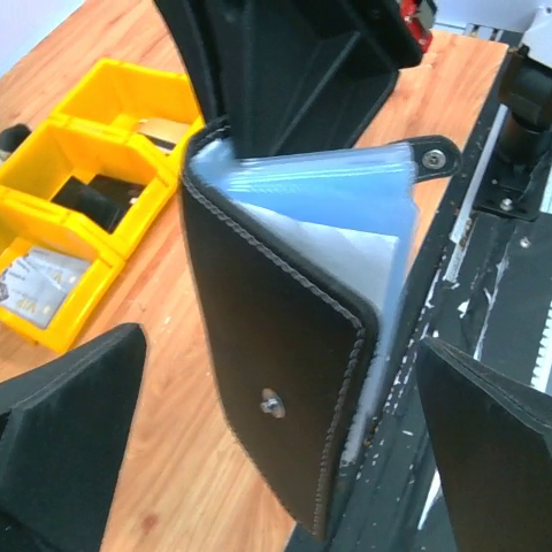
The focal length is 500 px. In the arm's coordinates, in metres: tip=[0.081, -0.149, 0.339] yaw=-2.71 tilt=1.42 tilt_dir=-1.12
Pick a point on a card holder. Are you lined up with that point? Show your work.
Card holder: pixel (299, 221)
Going straight down, the gripper lands at: (274, 342)
Offset right in the picture ≈ 0.010 m
Offset up in the picture ≈ 0.024 m
Picture right, in the arm's axes = (cos(yaw), sin(yaw)) = (cos(-2.71), sin(-2.71)) = (-0.908, -0.418)
Picture up, in the arm's axes = (-sin(yaw), cos(yaw)) = (0.418, -0.908)
Move = offset right × picture right + offset up × picture up = 0.010 × (-0.908, -0.418) + 0.024 × (0.418, -0.908) = (0.001, -0.026) m
New position = tip + move = (0.081, -0.149) + (0.001, -0.026) = (0.082, -0.175) m
Distance to move = √(0.001² + (-0.026)²) = 0.026 m
Lined up (within 0.02 m)? 0.026 ≥ 0.02, so no
